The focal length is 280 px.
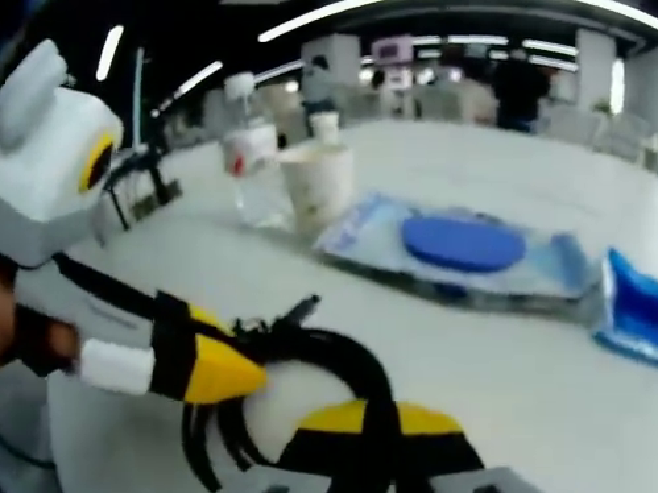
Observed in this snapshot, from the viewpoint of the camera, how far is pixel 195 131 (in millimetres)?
4332

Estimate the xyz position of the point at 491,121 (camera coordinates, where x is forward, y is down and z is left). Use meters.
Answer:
(2.037, -1.182, -1.386)

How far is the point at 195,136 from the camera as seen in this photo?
14.336 feet

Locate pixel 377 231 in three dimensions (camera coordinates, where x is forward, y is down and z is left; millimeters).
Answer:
(243, -14, -42)

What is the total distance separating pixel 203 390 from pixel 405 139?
690mm

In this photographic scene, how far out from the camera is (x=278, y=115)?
451.8 cm

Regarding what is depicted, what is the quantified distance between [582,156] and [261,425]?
0.84 metres

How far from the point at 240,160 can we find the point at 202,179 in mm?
1794

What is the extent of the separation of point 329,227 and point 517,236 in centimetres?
16.9

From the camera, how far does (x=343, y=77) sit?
4.84 meters

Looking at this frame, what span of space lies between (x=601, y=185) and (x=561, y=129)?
5.240 ft

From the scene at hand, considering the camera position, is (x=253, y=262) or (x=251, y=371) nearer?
(x=251, y=371)

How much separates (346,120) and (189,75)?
3505mm

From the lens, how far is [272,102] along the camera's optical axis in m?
4.47

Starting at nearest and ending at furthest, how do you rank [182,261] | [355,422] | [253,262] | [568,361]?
[355,422], [568,361], [253,262], [182,261]

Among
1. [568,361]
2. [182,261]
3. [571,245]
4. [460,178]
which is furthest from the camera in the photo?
[460,178]

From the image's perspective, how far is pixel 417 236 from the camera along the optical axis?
0.712 ft

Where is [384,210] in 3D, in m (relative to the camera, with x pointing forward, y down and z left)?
(0.264, -0.035, -0.052)

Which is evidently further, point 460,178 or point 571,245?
point 460,178

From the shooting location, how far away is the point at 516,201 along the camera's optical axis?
28.2cm

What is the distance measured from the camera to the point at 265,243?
0.29 m

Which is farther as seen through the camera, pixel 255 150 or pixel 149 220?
pixel 149 220

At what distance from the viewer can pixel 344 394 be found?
12.8 cm
